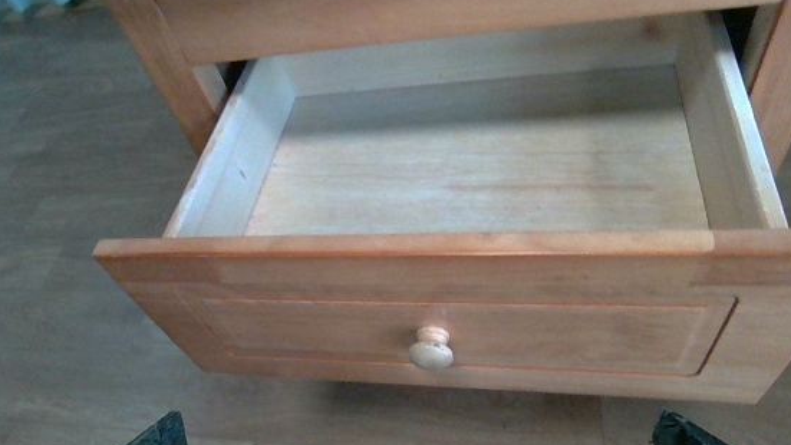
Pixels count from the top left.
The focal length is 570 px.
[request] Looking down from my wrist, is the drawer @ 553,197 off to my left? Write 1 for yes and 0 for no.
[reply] 0
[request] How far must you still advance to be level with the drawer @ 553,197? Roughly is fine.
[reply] 32 centimeters
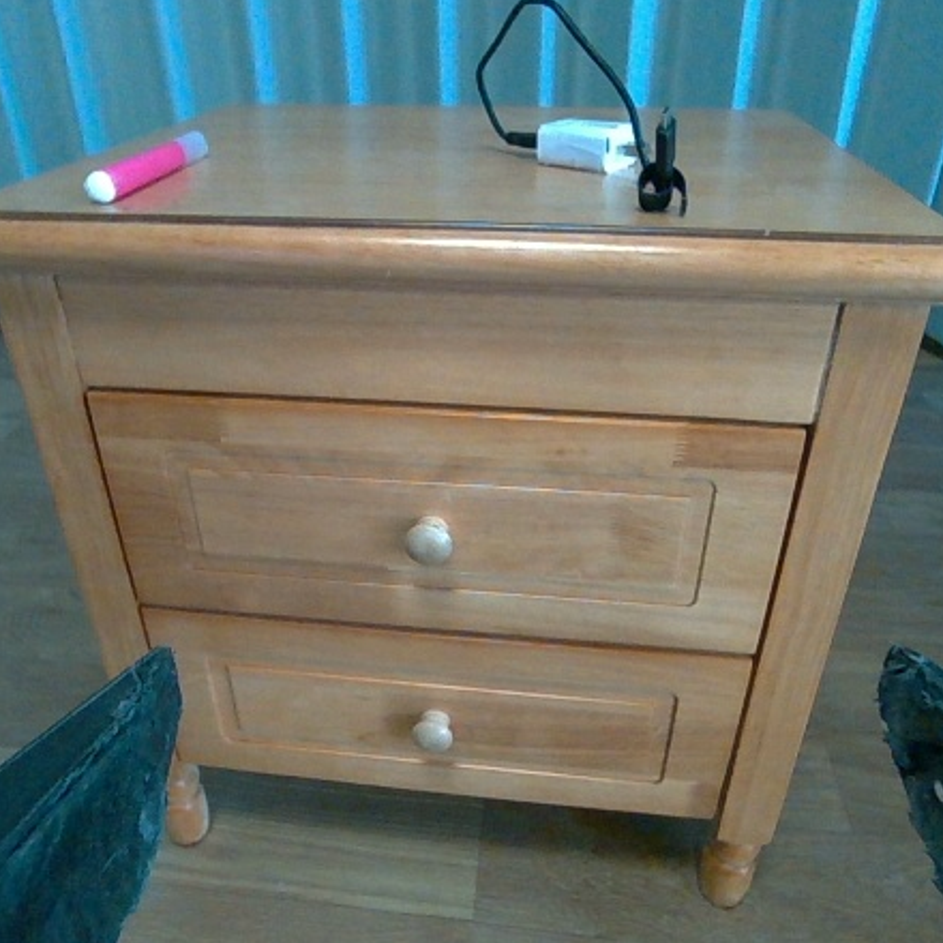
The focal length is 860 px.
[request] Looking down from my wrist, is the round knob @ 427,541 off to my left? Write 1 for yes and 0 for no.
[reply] 1
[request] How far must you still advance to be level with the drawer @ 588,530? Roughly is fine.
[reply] 30 centimeters
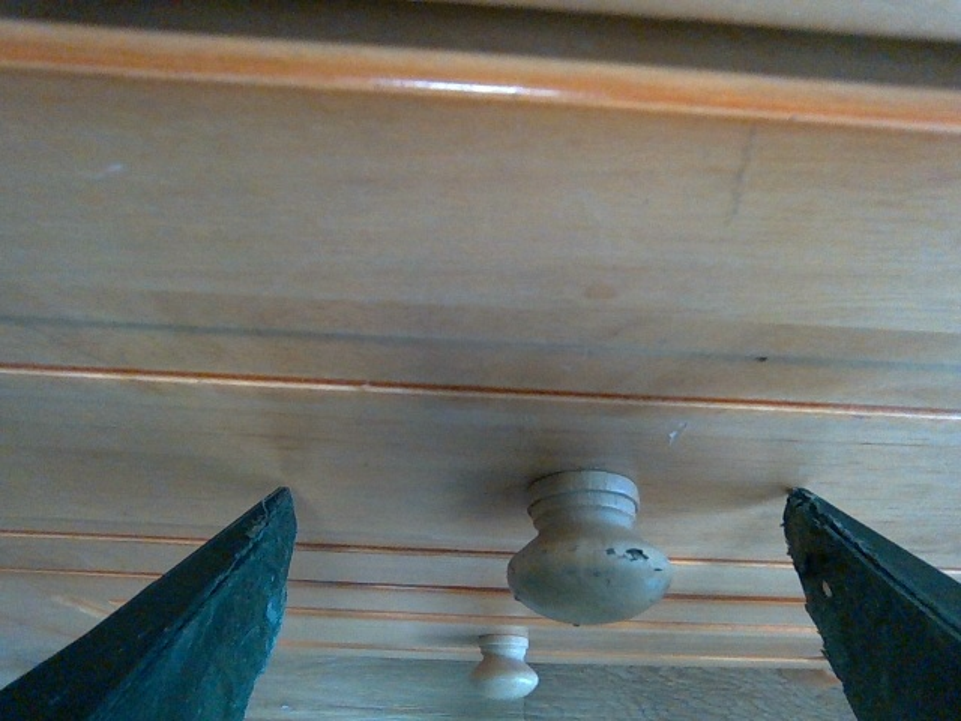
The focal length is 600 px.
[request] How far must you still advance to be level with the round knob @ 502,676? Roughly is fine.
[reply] 5 centimeters
